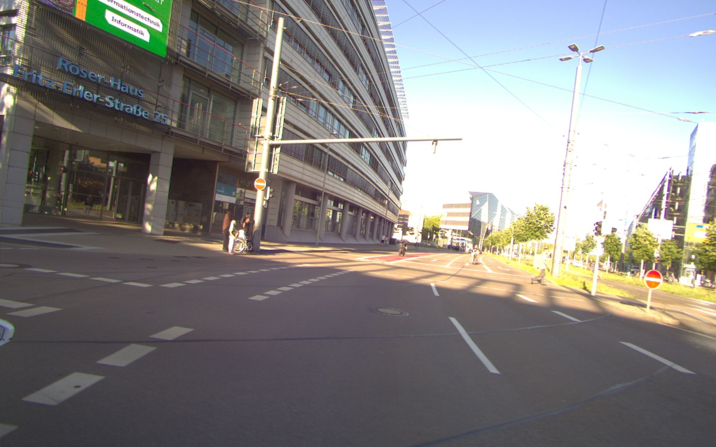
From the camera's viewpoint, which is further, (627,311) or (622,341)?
(627,311)

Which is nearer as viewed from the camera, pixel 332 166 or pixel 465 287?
pixel 465 287

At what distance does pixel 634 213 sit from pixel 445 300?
39471 millimetres

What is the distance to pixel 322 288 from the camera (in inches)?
334

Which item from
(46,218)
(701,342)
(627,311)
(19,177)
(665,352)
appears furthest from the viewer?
(46,218)

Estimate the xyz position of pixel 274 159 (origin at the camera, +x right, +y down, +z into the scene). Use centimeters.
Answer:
(-441, -365, 1901)

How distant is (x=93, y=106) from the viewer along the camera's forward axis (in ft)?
50.0

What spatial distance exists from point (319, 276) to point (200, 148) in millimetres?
13058

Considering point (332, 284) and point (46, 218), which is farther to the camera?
point (46, 218)

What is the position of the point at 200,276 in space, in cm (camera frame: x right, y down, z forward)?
(-338, 88, 780)

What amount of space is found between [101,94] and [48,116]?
2173mm

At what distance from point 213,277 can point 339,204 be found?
29995 mm

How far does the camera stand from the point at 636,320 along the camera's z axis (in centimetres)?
1004

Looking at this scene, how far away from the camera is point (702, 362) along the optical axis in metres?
6.47

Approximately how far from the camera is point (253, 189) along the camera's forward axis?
24.8 metres

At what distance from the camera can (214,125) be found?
72.1 ft

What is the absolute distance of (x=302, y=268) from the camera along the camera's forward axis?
1221cm

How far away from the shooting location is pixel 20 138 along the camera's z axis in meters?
13.5

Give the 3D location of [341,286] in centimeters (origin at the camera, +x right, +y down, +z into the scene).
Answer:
(-45, 126, 906)

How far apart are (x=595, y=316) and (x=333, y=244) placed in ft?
71.6

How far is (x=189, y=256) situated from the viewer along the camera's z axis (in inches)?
453

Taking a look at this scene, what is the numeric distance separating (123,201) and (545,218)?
3291 cm

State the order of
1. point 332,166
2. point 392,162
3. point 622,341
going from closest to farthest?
point 622,341 → point 332,166 → point 392,162
